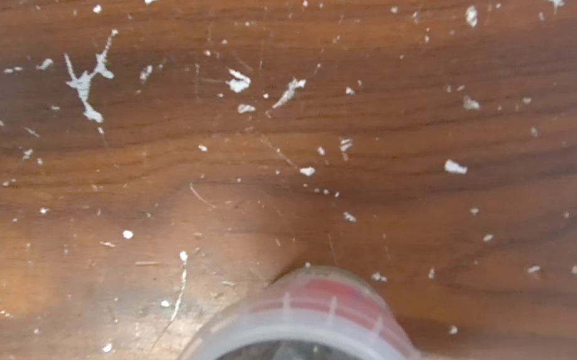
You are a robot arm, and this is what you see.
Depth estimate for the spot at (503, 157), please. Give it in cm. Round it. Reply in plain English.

The z-distance from the camera to the spot at (503, 157) is 15 centimeters.

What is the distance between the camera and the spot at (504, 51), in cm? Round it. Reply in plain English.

Seen from the camera, the spot at (504, 51) lies at a depth of 14 centimeters.

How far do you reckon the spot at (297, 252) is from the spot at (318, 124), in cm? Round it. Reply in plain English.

Straight-line distance, the spot at (297, 252) to the spot at (318, 124): 5 centimeters.

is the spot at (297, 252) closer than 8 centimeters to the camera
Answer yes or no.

no

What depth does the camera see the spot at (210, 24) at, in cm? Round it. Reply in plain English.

Relative to the camera, the spot at (210, 24) sits at a depth of 16 centimeters.

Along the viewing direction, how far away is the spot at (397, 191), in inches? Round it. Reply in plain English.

The camera is separated from the spot at (397, 191) by 6 inches.

